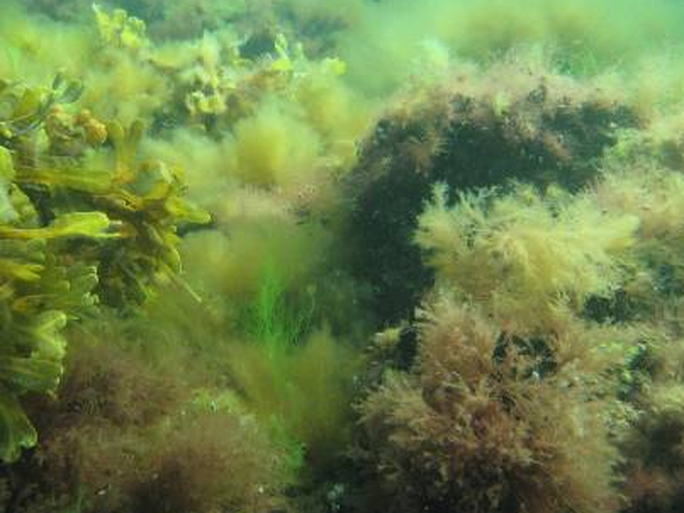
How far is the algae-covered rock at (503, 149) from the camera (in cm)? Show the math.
Opposite edges: (371, 299), (633, 108)
Real span ≈ 25.9 cm
Apparent span = √((633 − 371)² + (299 − 108)²) = 324 px
Focal length ≈ 730 px
Distance from the camera = focal length × real span / apparent span = 730 × 25.9 / 324 = 58.4 cm
